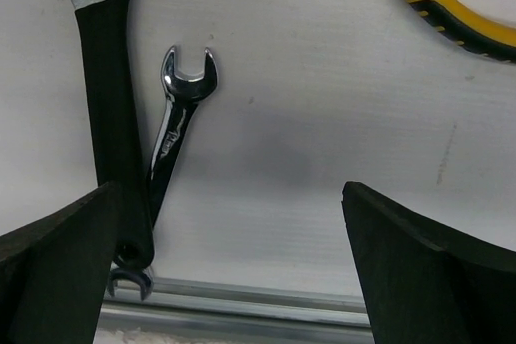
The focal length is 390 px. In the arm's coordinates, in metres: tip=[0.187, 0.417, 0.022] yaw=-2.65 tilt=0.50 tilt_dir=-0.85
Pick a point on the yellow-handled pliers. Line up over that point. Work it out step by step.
Yellow-handled pliers: pixel (481, 36)
Where the gripper would land: (240, 157)
Error right in the picture ~ 0.089 m
Error up in the picture ~ 0.058 m
Picture right, in the arm's axes = (cos(yaw), sin(yaw)) = (cos(-2.65), sin(-2.65)) = (-0.882, -0.472)
Picture up, in the arm's axes = (-sin(yaw), cos(yaw)) = (0.472, -0.882)
Move = error right * picture right + error up * picture up = 0.089 * (-0.882, -0.472) + 0.058 * (0.472, -0.882) = (-0.051, -0.093) m
New position = tip + move = (0.187, 0.417) + (-0.051, -0.093) = (0.136, 0.324) m
Length of the move = sqrt((-0.051)**2 + (-0.093)**2) = 0.106 m
Lined up before moving (within 0.02 m)? 0.106 >= 0.02, so no
